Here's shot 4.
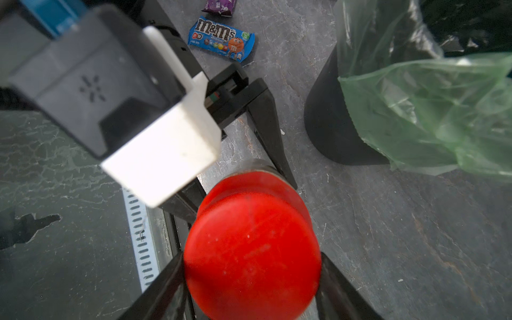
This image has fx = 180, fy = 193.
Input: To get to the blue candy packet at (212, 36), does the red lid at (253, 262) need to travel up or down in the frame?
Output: up
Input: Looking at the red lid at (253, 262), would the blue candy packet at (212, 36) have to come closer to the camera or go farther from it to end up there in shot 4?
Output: closer
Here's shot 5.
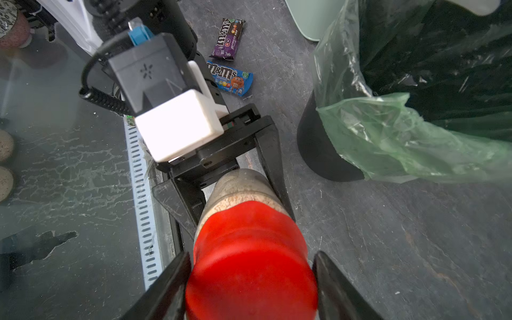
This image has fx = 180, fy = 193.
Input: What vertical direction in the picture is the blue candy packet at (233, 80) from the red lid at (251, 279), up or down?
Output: up
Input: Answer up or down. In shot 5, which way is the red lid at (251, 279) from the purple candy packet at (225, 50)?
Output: down
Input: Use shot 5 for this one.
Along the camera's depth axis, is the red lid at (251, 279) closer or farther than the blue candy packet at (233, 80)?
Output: closer
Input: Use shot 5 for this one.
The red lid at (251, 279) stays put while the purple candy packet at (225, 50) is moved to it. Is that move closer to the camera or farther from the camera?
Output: closer
